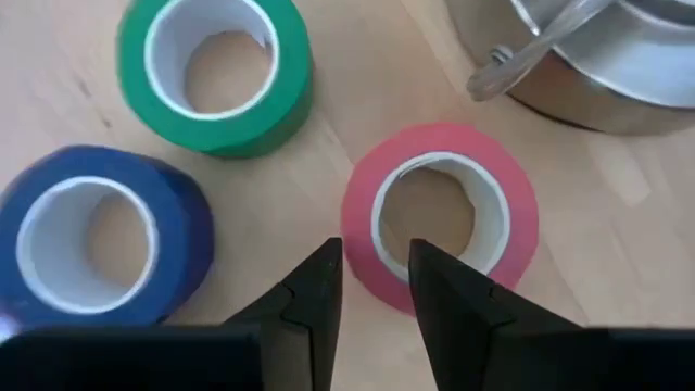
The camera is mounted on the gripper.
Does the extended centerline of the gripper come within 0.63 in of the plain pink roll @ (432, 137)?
No

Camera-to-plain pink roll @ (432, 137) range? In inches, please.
4.4

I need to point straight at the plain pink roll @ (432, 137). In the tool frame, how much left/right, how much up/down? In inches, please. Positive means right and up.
0.7, 1.3

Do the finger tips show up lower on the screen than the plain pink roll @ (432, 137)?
Yes

